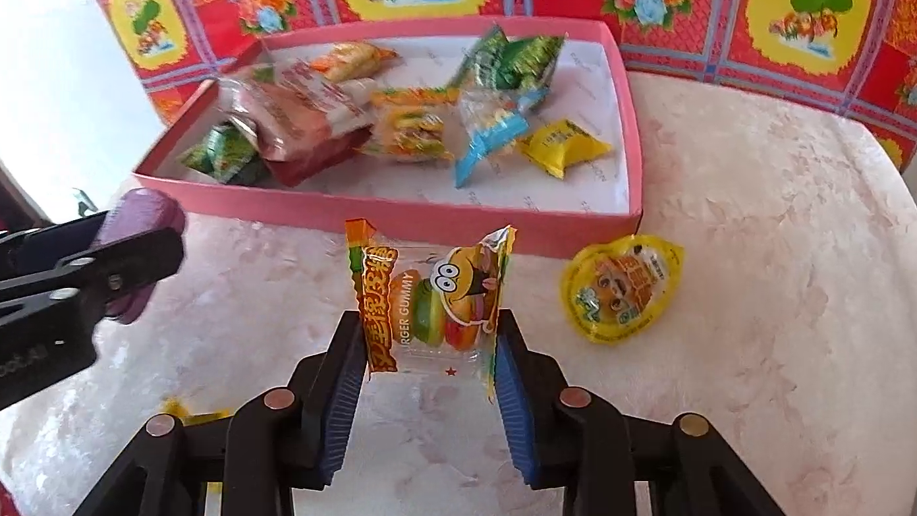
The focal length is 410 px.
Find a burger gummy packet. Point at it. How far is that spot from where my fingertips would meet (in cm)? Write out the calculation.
Where the fingertips would meet: at (433, 327), depth ≈ 12.9 cm
Burger gummy packet: at (427, 305), depth ≈ 10.7 cm
Forward = object depth − fingertip depth = 10.7 − 12.9 = -2.2 cm
Right of the fingertips ≈ -0.2 cm
Down from the fingertips ≈ -1.3 cm
Straight-line distance = √(forward² + right² + down²) = √((-2.2)² + (-0.2)² + (-1.3)²) = 2.6 cm
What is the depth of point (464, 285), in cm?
10.5
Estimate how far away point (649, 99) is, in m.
0.227
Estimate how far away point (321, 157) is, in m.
0.190
